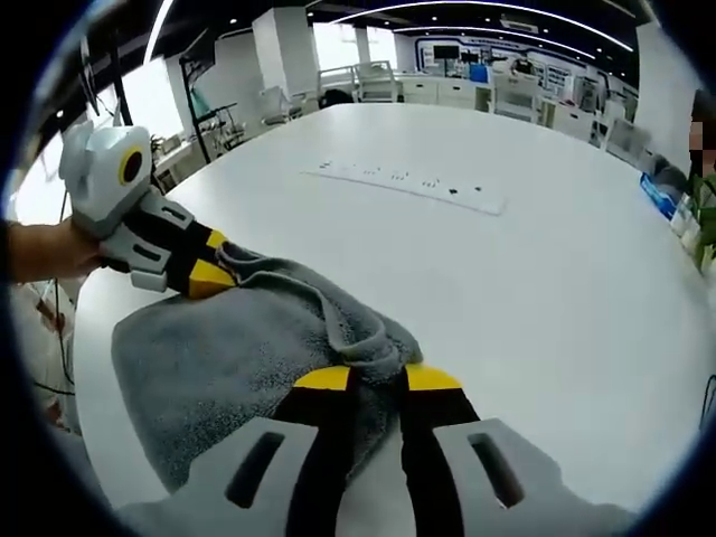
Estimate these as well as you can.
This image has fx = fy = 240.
How much distance separates the camera from the spot at (275, 68)? 280.9 cm
I need the actual distance from the spot at (286, 107) to the spot at (385, 156), not the on-screen one. 323.9 cm
ok so the spot at (369, 393) and the spot at (243, 85), which one is further away from the camera in this shot the spot at (243, 85)
